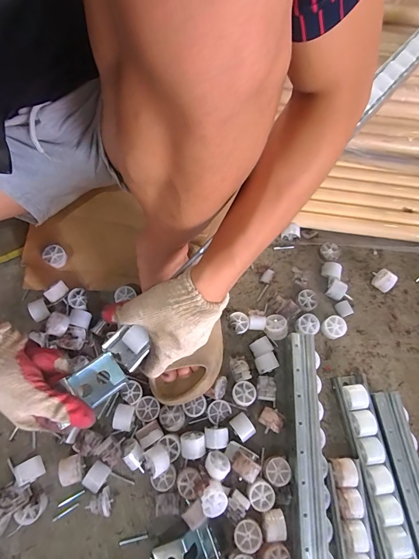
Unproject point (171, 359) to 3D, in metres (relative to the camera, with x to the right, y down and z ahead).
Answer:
(-0.042, 0.088, 0.365)

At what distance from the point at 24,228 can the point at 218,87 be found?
21.23 inches

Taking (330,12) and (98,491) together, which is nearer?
(330,12)

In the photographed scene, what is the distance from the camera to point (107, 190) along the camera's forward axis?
608mm

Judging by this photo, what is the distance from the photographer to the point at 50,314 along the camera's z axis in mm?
532

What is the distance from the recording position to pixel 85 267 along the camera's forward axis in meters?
0.567

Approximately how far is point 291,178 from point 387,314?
0.382 m

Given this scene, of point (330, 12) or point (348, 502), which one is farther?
point (348, 502)

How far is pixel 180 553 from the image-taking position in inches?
16.45

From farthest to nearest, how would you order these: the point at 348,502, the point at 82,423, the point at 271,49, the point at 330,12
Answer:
1. the point at 348,502
2. the point at 82,423
3. the point at 330,12
4. the point at 271,49

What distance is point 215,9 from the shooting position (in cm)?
15.1

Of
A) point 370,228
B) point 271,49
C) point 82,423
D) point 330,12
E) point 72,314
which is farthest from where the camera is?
point 370,228

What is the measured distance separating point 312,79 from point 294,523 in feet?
1.712

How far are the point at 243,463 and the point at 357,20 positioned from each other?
49.0cm

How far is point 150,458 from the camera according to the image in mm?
434

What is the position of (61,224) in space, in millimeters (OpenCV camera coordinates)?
(-260, -97, 582)

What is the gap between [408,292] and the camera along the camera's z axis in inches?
22.98

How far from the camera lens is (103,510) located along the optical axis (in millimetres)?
431

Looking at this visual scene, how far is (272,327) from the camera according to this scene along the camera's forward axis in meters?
0.525

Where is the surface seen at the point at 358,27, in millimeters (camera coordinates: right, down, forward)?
(111, -187, 245)

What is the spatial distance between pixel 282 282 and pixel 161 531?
41.4 centimetres

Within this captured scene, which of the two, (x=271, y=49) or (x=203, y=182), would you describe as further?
(x=203, y=182)

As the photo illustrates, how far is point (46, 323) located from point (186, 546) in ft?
1.211
